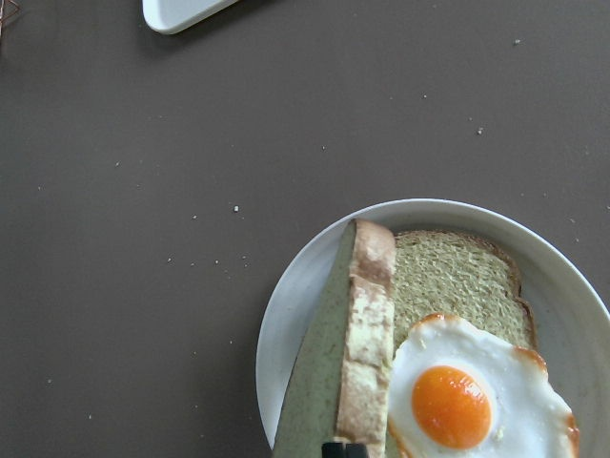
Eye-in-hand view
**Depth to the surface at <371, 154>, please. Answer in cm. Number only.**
29.9

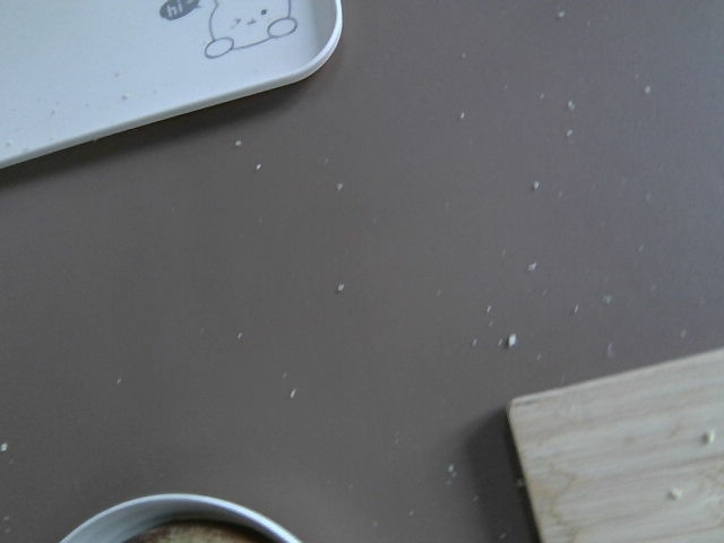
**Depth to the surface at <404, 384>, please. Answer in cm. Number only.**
26.3

